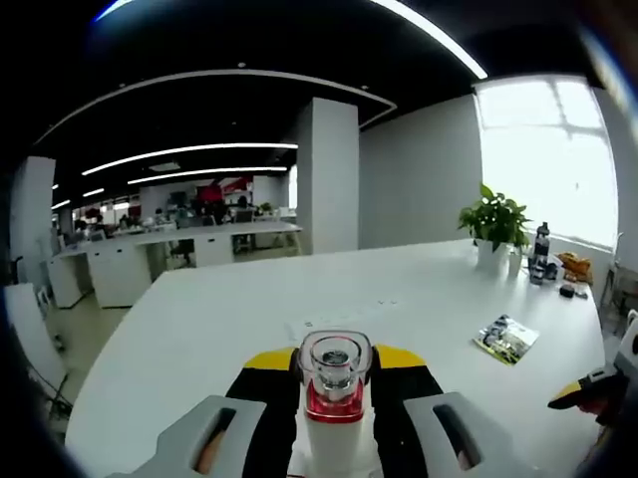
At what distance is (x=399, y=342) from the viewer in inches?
14.00

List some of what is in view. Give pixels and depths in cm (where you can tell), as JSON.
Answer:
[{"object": "potted plant", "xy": [494, 228], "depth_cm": 69.6}, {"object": "dark bottle", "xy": [539, 254]}, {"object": "power strip", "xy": [343, 315], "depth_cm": 46.5}]

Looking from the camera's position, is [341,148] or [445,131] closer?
[445,131]

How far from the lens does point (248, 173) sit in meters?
4.805

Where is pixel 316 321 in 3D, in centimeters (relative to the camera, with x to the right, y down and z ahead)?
(-2.7, 15.0, 44.1)

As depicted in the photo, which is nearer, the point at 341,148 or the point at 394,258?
the point at 394,258

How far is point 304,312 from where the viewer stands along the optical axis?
47.7 centimetres

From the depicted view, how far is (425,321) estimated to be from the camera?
1.375ft

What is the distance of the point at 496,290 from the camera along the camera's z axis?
53.4 cm

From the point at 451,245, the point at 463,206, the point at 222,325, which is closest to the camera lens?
the point at 222,325

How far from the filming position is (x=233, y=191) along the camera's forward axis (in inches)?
179.58

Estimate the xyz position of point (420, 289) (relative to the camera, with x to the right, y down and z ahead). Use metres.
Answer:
(0.278, 0.114, 0.599)

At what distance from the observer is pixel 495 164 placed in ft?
5.384

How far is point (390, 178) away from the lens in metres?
3.236

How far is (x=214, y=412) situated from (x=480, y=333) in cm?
47.4

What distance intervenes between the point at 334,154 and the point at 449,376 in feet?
10.235

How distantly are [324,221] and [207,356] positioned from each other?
287.4 centimetres

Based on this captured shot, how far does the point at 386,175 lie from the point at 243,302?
10.940 ft
